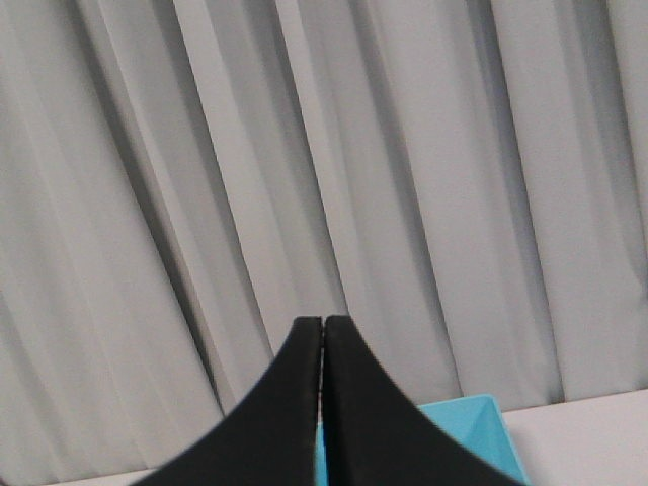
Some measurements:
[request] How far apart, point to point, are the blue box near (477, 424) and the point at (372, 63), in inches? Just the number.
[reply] 18.0
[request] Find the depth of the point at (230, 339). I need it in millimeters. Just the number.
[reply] 737
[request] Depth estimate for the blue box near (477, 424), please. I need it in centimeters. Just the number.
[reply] 61.1
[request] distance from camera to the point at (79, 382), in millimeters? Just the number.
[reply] 798
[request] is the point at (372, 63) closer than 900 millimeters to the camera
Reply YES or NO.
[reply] YES
